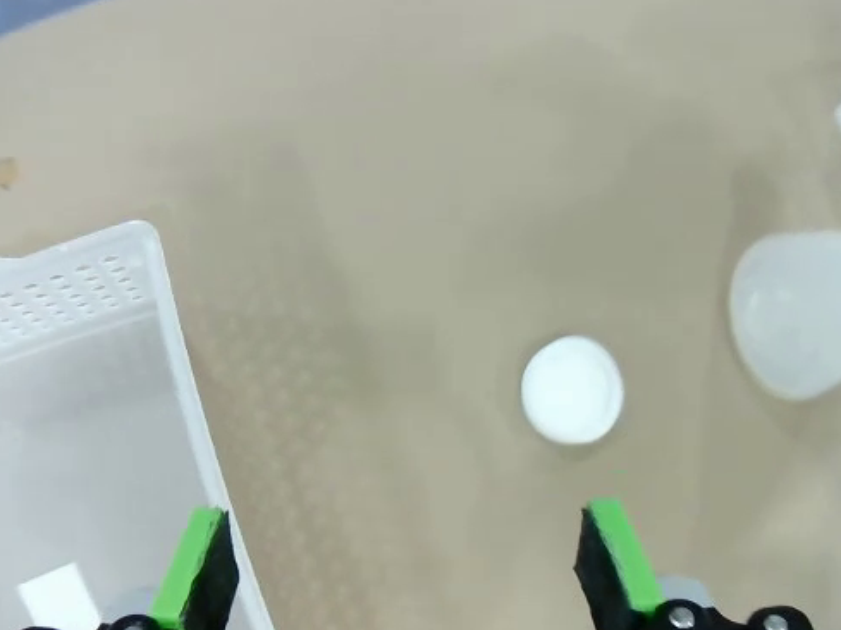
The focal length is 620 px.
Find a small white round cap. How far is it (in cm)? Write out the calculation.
Position in the image: (575, 389)
Endpoints: (571, 336), (571, 444)
Apparent span = 444 - 336 = 108 px
True span ≈ 5.6 cm
Distance = focal length × true span / apparent span = 620 × 5.6 / 108 = 32.1 cm
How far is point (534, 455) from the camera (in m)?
0.311
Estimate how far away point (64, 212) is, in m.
0.285
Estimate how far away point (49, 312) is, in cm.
24.6
